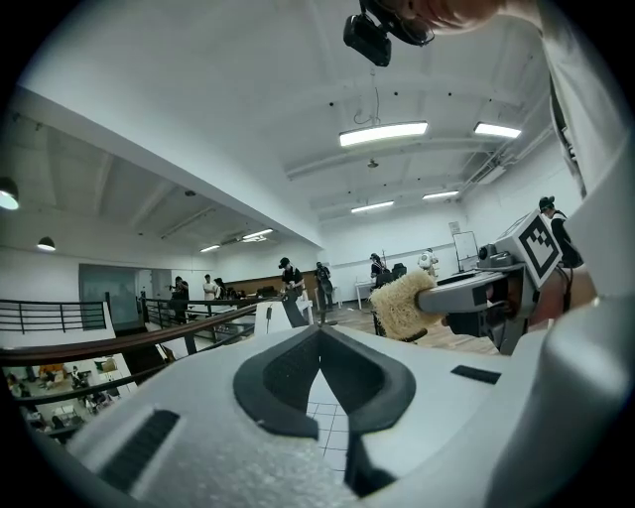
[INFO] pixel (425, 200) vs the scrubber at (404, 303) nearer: the scrubber at (404, 303)
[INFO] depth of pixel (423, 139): 2.20 m
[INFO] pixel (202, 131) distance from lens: 0.99 m
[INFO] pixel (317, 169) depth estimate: 2.93 m
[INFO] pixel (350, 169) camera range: 3.24 m
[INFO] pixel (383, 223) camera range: 5.14 m
